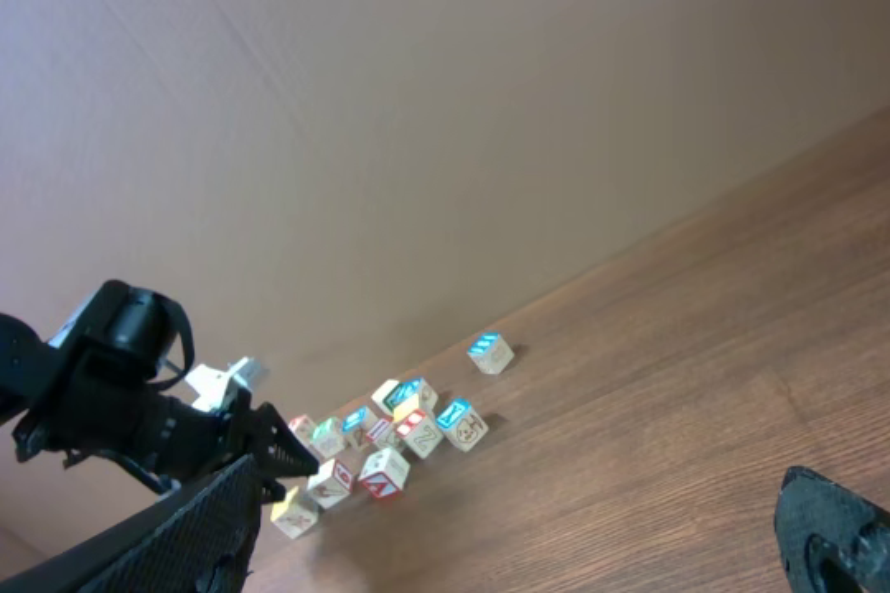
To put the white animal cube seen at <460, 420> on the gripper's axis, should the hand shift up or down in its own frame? To aim directly at the white animal cube seen at <460, 420>, the end effector must shift, in its own frame, down.
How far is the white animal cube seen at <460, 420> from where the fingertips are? It's 375 millimeters.
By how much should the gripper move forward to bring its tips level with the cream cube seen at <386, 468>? About 290 millimeters.
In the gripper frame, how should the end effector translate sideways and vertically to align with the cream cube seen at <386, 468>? To center the cream cube seen at <386, 468> on the tool axis, the gripper moves 118 millimeters to the left and 261 millimeters down.
